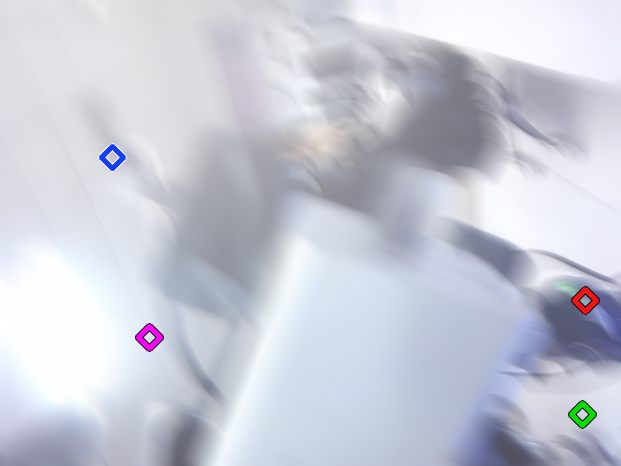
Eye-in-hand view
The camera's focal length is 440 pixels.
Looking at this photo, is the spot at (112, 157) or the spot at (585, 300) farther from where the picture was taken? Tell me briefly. It would be the spot at (112, 157).
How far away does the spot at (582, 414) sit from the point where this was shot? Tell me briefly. Somewhere near 6.8 feet.
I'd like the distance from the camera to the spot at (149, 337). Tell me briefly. The spot at (149, 337) sits about 12.2 feet away.
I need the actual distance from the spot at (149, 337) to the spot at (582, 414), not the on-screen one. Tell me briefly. 10.3 feet
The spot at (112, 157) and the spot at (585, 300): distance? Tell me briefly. Best guess: 12.6 feet.
